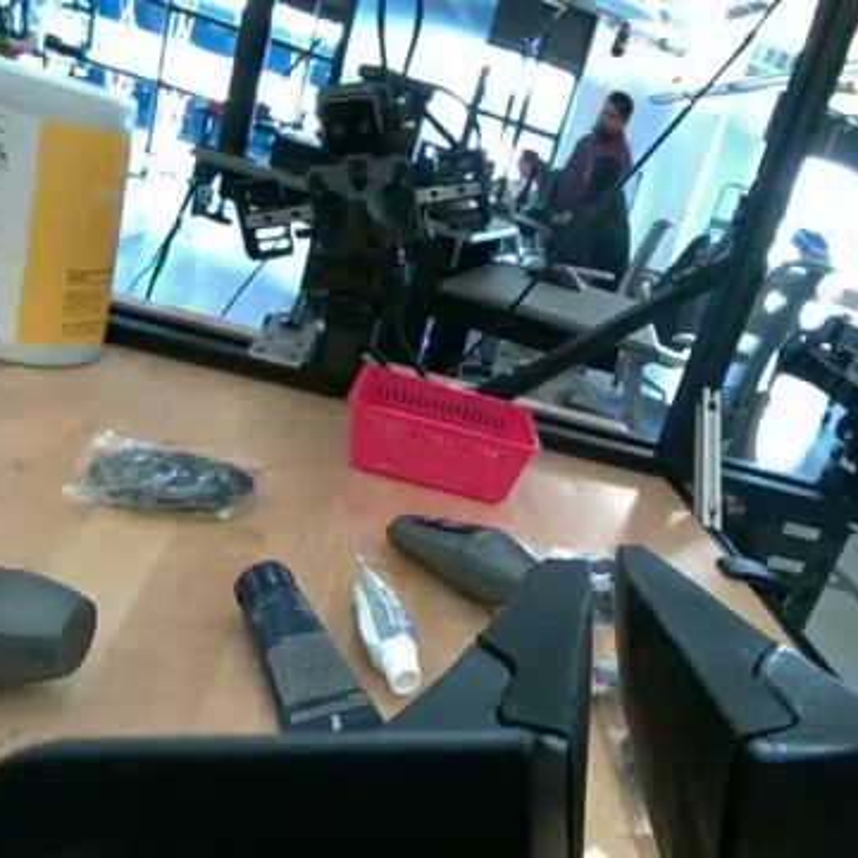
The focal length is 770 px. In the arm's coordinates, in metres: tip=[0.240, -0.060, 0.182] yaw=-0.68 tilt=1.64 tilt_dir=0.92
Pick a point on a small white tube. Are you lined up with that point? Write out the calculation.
Small white tube: pixel (384, 623)
Going straight down, the gripper lands: below the picture
Gap right in the picture ≈ -0.036 m
Gap up in the picture ≈ 0.248 m
Picture right, in the arm's axes = (cos(yaw), sin(yaw)) = (cos(-0.68), sin(-0.68)) = (0.778, -0.629)
Picture up, in the arm's axes = (-sin(yaw), cos(yaw)) = (0.629, 0.778)
Move = gap right * picture right + gap up * picture up = -0.036 * (0.778, -0.629) + 0.248 * (0.629, 0.778) = (0.128, 0.216) m
Goal = tip + move = (0.240, -0.060) + (0.128, 0.216) = (0.368, 0.156) m
Distance to move = sqrt(0.128^2 + 0.216^2) = 0.251 m
Lined up (within 0.02 m)? 0.251 >= 0.02, so no
